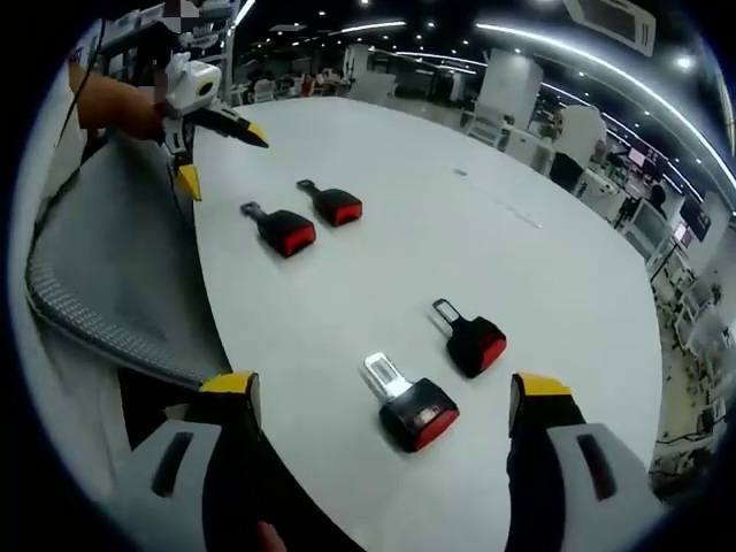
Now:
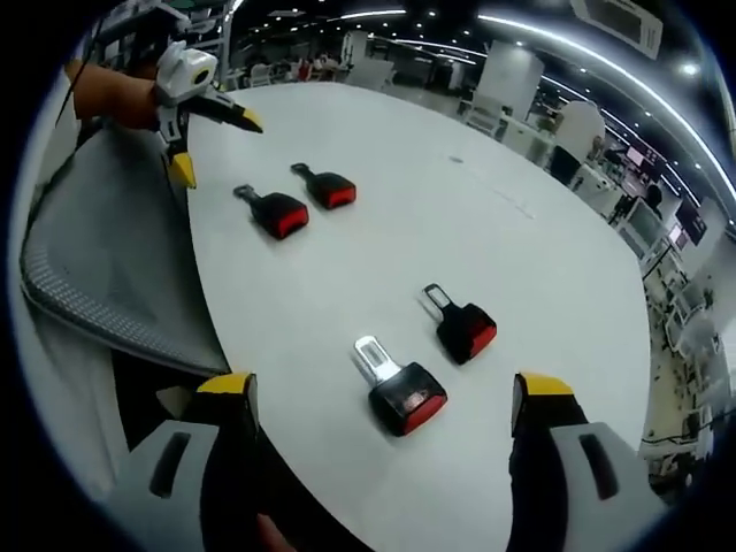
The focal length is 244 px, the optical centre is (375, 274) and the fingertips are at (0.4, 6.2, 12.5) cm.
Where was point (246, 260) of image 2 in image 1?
[253, 278]
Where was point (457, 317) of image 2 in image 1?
[466, 331]
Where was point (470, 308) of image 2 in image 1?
[480, 322]
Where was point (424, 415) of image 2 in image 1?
[436, 431]
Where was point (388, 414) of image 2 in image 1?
[399, 430]
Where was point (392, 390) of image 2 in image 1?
[404, 407]
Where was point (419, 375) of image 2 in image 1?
[429, 391]
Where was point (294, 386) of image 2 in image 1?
[305, 405]
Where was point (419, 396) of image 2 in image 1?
[430, 411]
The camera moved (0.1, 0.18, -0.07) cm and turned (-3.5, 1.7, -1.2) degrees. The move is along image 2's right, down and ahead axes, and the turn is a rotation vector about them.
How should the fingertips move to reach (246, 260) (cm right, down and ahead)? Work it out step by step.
Match in image 1: (253, 278)
Lens distortion: small
With the camera's turn undone = (253, 278) rotated by (3.5, -1.7, 1.2) degrees = (244, 260)
Parallax in x = 244 − 246 = -2 px, too small to triangulate
Estimated depth ≈ 24.7 cm
Right of the camera ≈ -14.5 cm
Down from the camera ≈ -1.6 cm
From the fingertips = (right, down, depth) − fingertips = (-14.5, -1.6, 24.7) − (0.4, 6.2, 12.5) = (-14.9, -7.8, 12.2) cm
If I closed now, would that point be between the fingertips? no
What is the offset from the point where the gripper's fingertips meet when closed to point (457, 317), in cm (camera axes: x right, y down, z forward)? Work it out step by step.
Match in image 1: (466, 331)
Lens distortion: small
With the camera's turn undone = (466, 331) rotated by (3.5, -1.7, 1.2) degrees = (456, 317)
Parallax in x = 456 − 457 = -1 px, too small to triangulate
Estimated depth ≈ 22.2 cm
Right of the camera ≈ 7.8 cm
Down from the camera ≈ 4.2 cm
From the fingertips = (right, down, depth) − fingertips = (7.8, 4.2, 22.2) − (0.4, 6.2, 12.5) = (7.4, -2.0, 9.7) cm
If I closed now, would that point be between the fingertips? no
